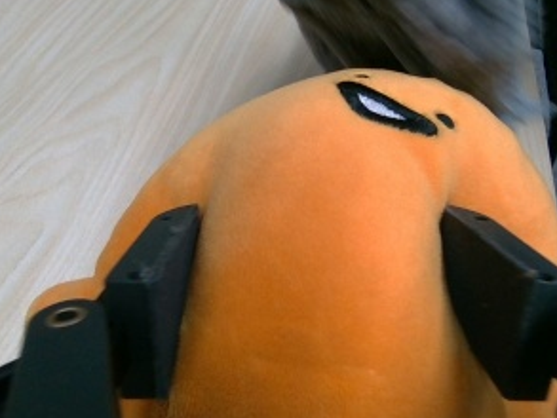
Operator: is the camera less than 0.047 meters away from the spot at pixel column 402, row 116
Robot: no
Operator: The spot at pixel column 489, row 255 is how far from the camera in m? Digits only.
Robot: 0.078
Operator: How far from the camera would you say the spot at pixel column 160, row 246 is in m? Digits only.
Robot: 0.080
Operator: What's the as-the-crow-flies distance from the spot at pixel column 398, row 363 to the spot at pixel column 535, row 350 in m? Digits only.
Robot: 0.023
